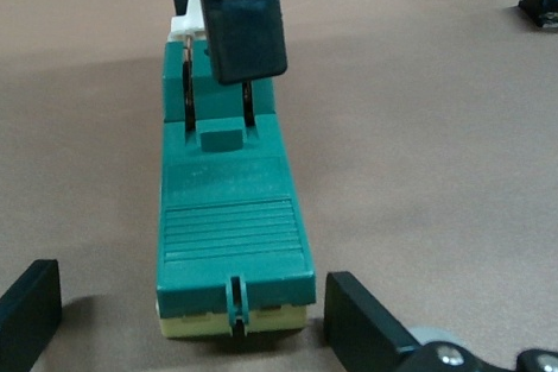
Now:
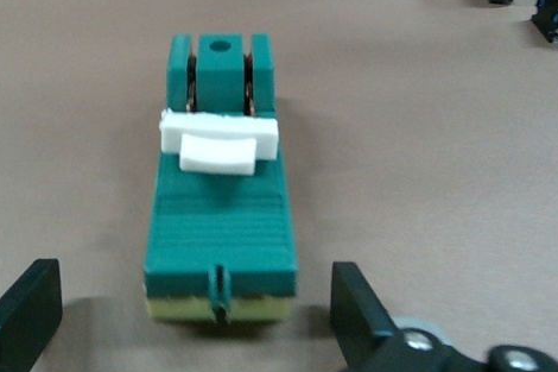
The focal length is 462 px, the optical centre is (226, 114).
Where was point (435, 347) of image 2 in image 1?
on the gripper
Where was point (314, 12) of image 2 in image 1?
[303, 11]
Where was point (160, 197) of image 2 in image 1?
[166, 210]
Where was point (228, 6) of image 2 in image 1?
hidden
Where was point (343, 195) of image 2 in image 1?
[351, 194]
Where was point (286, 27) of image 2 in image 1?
hidden
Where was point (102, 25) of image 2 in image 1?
[89, 37]
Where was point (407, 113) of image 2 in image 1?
[407, 106]
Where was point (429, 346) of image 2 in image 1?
on the gripper
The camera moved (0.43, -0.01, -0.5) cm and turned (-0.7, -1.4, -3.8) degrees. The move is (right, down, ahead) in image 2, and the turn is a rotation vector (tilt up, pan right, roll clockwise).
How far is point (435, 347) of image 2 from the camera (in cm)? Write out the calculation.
In image 1: it moves with the camera, so can't triangulate
Depth by eye ≈ 10.2 cm
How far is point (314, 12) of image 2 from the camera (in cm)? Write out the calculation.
In image 1: (303, 11)
Lens distortion: small
Corrected for the turn = (303, 11) rotated by (0.7, 1.4, 3.8) degrees = (322, 10)
Disparity in x = 322 − 314 = 8 px, too small to triangulate
Depth by eye ≈ 31.1 cm
